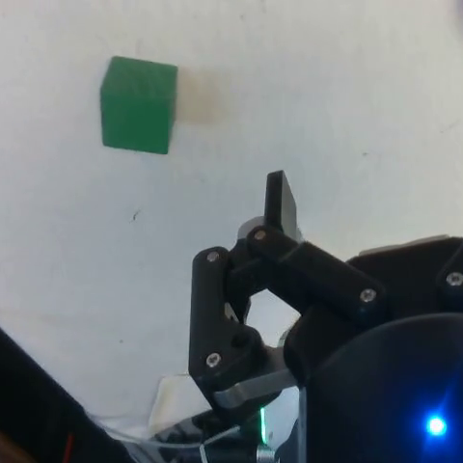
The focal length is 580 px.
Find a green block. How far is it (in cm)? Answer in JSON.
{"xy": [138, 89], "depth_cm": 42.5}
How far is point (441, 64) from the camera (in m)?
0.462
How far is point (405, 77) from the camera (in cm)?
46.9
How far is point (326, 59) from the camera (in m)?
0.455
